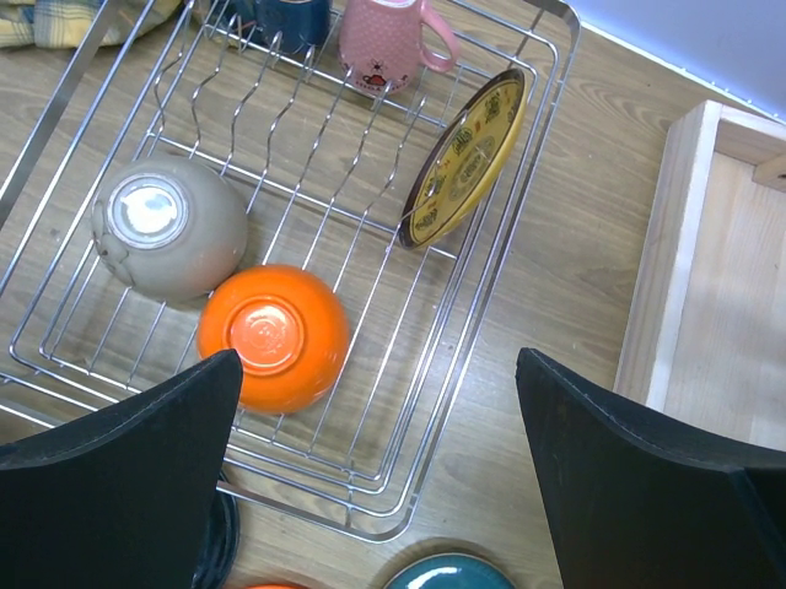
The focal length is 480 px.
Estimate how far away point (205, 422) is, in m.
0.12
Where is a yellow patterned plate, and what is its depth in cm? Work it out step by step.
Pixel: (467, 157)
Opposite edges: (411, 247), (522, 73)
Size in pixels = √((522 − 411)² + (247 − 73)²) = 206 px
Actual size ≈ 14.0 cm
Distance = focal length × actual size ÷ size in pixels = 480 × 14.0 ÷ 206 = 32.6 cm
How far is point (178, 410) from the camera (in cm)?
10.7
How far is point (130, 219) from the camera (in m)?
0.32
